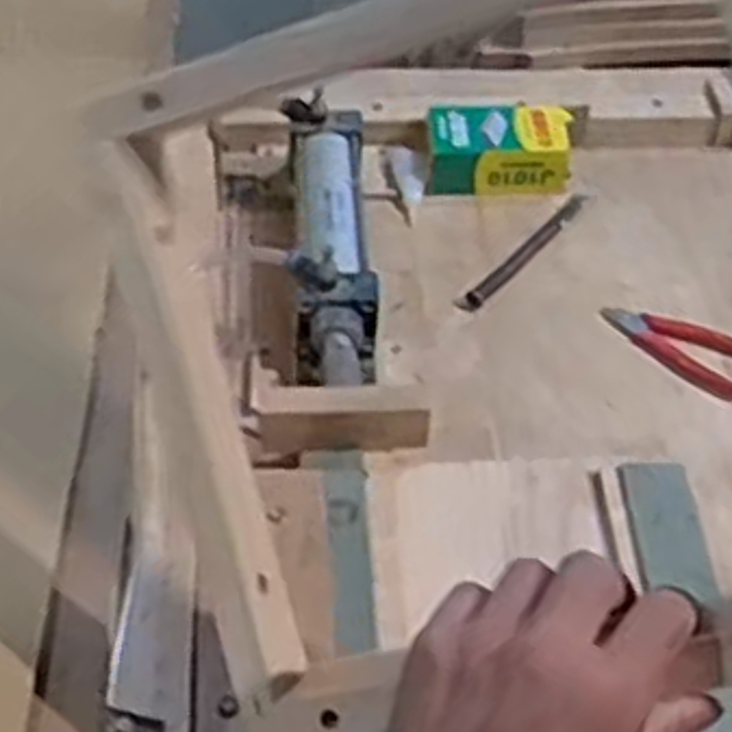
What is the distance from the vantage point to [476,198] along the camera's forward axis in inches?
42.31

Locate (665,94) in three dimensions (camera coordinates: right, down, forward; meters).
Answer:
(0.272, -0.246, 1.110)

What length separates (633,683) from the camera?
1.446ft

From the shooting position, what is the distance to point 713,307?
3.325 feet

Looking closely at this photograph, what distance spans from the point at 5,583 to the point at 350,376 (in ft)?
1.029

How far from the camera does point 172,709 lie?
70.4cm

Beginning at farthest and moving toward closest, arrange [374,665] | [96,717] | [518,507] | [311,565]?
[518,507], [311,565], [96,717], [374,665]

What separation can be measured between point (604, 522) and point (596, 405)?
117mm

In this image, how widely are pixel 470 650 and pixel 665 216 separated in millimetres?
712

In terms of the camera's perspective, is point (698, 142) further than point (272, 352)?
Yes

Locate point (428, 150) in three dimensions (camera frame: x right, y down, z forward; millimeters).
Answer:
(54, -185, 1059)

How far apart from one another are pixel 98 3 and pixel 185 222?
0.187m

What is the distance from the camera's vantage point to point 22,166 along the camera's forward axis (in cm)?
86.0

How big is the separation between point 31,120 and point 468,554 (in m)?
0.436

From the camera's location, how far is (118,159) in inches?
20.75

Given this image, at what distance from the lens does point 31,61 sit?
0.936 meters

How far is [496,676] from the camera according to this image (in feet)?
1.431

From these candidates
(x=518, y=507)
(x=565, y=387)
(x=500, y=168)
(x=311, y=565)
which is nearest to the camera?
(x=311, y=565)

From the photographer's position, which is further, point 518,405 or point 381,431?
point 518,405

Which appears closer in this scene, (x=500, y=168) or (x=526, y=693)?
(x=526, y=693)

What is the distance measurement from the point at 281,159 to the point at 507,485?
0.381 meters

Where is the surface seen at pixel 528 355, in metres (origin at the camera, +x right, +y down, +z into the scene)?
(0.126, -0.009, 0.968)

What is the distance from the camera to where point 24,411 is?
0.769 metres
